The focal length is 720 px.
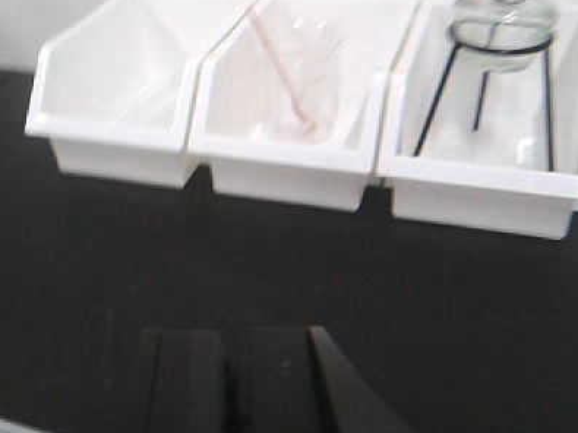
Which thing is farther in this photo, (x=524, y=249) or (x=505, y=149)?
(x=505, y=149)

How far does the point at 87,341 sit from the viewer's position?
1.613 ft

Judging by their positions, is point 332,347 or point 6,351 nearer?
point 332,347

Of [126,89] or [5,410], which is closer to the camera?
[5,410]

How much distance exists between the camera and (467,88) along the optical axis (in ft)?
2.208

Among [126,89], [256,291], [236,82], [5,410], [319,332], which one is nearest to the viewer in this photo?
[319,332]

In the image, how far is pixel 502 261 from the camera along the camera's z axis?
1.831 feet

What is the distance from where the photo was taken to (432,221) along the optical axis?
0.599m

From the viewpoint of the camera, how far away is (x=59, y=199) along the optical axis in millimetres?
639

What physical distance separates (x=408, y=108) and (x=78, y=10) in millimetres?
433

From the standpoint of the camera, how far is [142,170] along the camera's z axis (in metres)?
0.644

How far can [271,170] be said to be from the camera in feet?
1.981

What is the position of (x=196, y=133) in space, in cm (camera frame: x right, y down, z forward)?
(-7.6, -6.8, 59.3)

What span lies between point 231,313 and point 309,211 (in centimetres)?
13.7

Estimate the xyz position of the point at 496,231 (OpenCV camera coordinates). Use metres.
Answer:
(0.162, 0.012, 0.587)

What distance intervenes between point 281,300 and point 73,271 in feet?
0.540

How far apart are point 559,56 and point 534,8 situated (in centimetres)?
13.2

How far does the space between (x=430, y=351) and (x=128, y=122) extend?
15.95 inches

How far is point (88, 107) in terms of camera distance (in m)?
0.687

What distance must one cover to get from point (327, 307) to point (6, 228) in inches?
11.20

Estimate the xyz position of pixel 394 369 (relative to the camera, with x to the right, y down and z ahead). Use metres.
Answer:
(0.066, 0.097, 0.472)

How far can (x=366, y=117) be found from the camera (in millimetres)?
566

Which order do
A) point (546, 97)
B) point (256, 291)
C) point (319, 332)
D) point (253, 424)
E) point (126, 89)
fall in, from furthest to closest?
point (126, 89) → point (546, 97) → point (256, 291) → point (319, 332) → point (253, 424)
